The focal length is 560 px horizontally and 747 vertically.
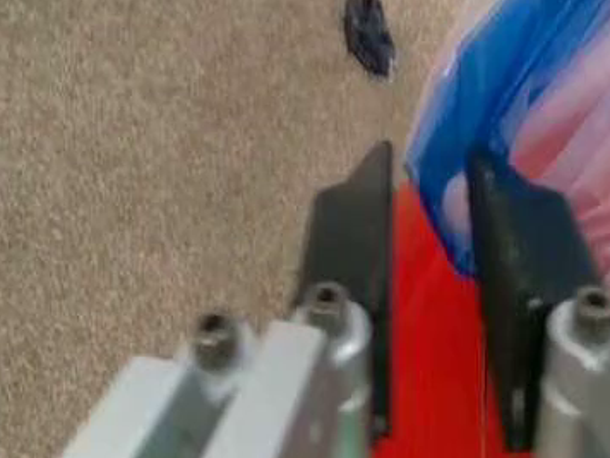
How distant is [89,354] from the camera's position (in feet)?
1.178

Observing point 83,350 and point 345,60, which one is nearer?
point 83,350

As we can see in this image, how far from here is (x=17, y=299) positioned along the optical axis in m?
0.355

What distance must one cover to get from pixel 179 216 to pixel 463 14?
0.293m

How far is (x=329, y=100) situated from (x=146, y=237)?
6.17 inches

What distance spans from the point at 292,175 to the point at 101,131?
0.129 m

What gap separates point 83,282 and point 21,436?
7.0cm

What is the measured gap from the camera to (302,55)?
44.0cm

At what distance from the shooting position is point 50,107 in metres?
0.378

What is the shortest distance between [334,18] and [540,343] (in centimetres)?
39.0

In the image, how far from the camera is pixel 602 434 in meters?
0.082

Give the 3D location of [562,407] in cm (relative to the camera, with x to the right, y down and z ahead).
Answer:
(4.2, 2.2, 8.7)

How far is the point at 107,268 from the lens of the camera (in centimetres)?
37.1

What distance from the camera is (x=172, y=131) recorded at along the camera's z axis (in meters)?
0.399

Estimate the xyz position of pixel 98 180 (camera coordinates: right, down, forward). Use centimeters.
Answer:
(-12.9, -2.4, 38.0)

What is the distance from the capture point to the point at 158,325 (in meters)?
0.374

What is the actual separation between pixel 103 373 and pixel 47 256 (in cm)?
6.3

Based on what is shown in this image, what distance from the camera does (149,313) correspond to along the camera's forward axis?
1.226ft

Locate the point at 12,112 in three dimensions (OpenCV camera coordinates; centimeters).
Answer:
(-17.8, -5.5, 37.2)
